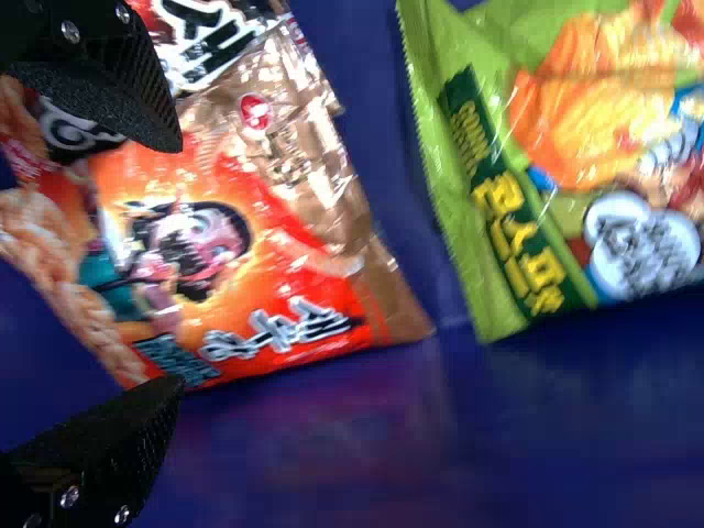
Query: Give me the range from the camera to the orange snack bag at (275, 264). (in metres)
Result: 0.221 m
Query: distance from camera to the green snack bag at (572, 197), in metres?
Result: 0.165 m
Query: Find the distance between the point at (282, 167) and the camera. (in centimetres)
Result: 20.3 cm
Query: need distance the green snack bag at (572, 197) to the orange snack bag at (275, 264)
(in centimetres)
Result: 13.9 cm
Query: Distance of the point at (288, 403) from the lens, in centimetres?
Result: 23.9 cm
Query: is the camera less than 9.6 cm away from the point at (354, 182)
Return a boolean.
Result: false
